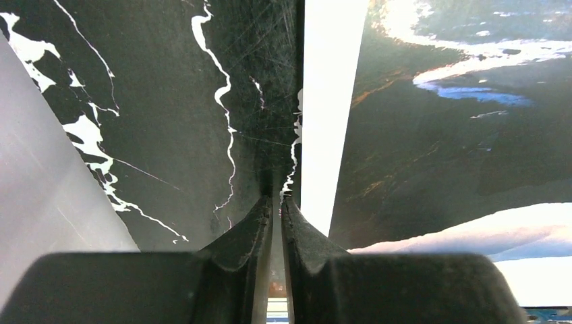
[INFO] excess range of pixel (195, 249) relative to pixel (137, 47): 91 millimetres
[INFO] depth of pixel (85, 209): 147 millimetres
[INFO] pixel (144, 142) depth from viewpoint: 118 millimetres
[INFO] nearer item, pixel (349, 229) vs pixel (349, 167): pixel (349, 167)
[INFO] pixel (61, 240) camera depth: 141 millimetres
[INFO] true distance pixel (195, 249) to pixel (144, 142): 88 millimetres
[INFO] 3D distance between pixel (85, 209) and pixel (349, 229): 140 millimetres
